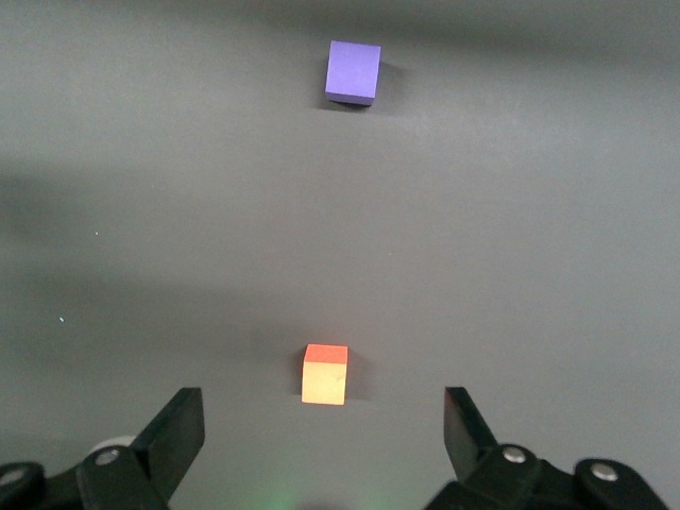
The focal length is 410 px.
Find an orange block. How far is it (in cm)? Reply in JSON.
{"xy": [324, 375], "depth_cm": 57.3}
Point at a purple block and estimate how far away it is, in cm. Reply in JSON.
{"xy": [355, 70], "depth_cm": 50.2}
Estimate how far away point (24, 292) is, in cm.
62.3
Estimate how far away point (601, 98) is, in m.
0.55
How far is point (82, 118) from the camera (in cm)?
57.1
